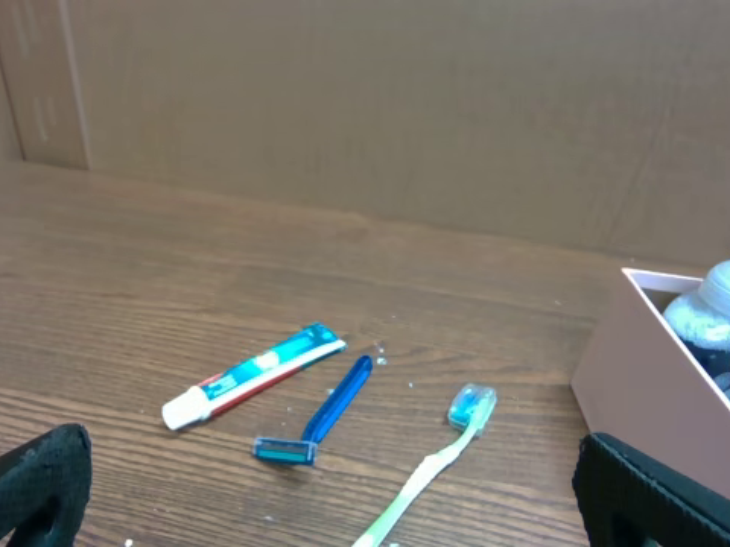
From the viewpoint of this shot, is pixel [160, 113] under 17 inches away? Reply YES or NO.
NO
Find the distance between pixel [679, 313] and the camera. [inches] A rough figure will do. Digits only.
12
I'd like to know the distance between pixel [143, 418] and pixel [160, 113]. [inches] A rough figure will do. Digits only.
16
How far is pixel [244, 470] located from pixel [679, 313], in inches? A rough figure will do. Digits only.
11
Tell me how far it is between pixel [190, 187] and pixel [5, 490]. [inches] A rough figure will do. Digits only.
24
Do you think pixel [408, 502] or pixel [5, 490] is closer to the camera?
pixel [5, 490]
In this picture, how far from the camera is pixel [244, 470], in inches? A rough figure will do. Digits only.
11
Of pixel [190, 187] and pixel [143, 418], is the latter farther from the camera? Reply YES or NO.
NO
